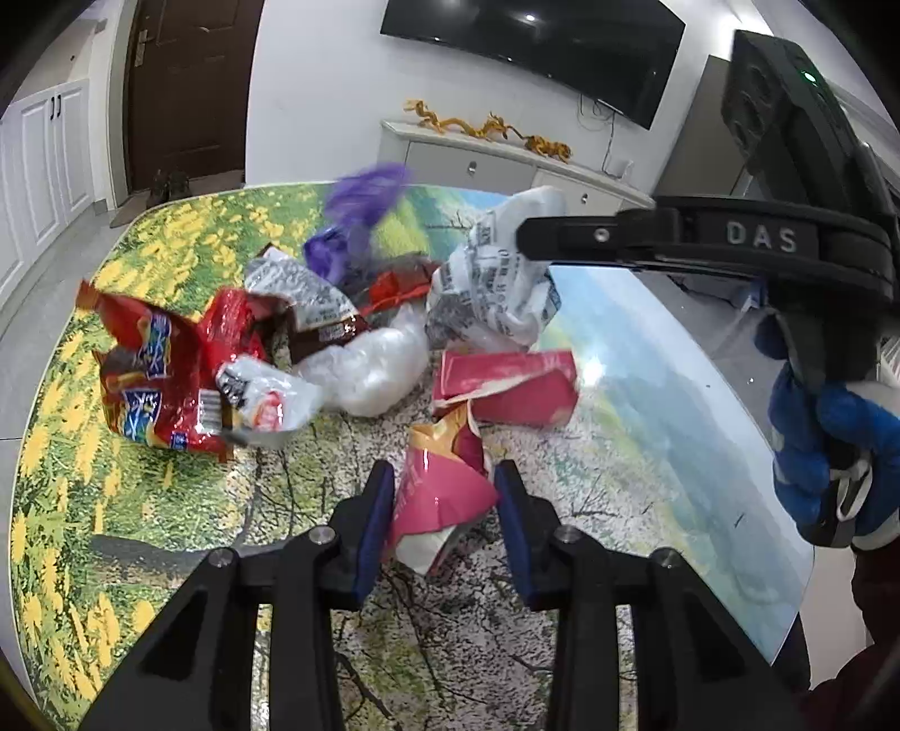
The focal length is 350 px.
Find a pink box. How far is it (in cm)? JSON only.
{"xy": [529, 389], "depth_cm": 15.8}
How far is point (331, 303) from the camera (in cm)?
15.9
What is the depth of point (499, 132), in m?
1.245
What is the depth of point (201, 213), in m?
0.261
